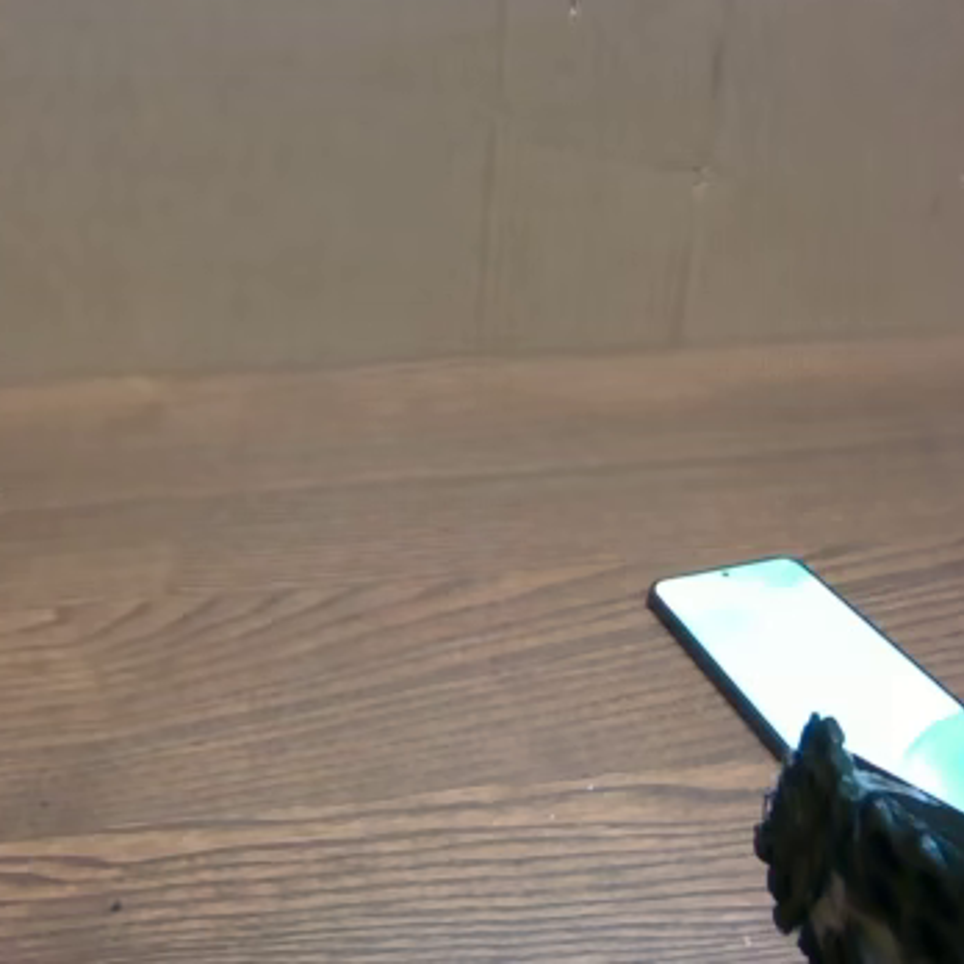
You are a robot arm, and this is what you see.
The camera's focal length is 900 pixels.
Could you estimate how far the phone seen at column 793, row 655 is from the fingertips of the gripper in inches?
The separation between the fingertips and the phone seen at column 793, row 655 measures 12.2 in.

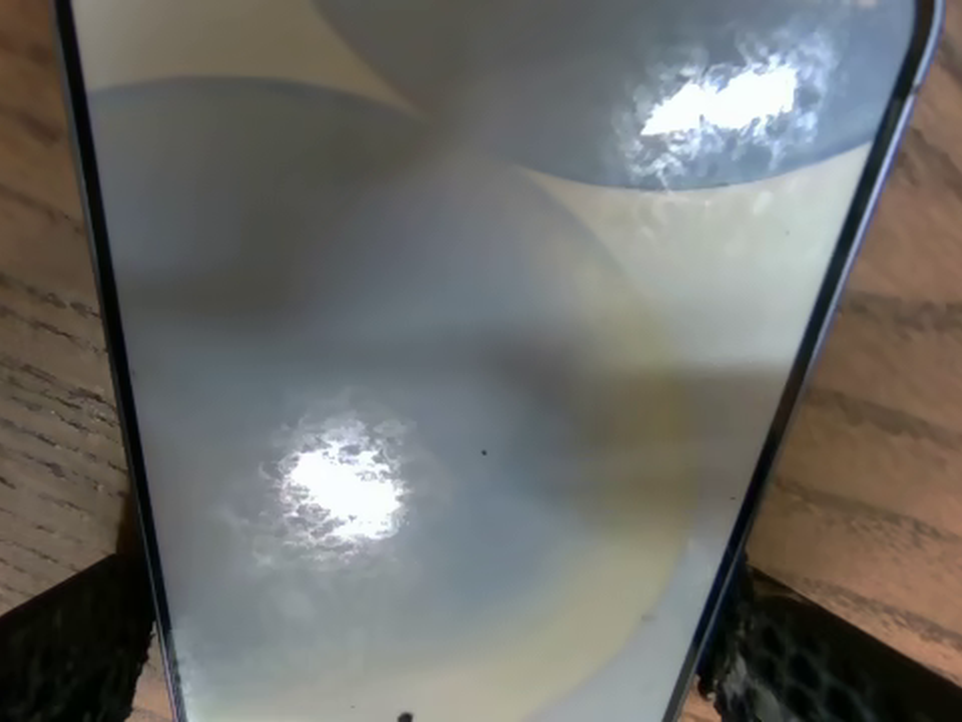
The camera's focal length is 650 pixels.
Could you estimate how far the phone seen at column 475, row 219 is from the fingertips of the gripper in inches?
The separation between the fingertips and the phone seen at column 475, row 219 measures 2.2 in.

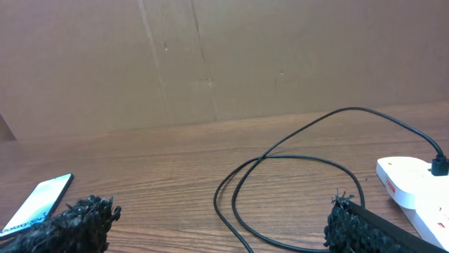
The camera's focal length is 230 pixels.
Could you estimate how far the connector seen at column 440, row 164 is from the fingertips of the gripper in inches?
The separation between the fingertips and the connector seen at column 440, row 164 measures 11.3 in.

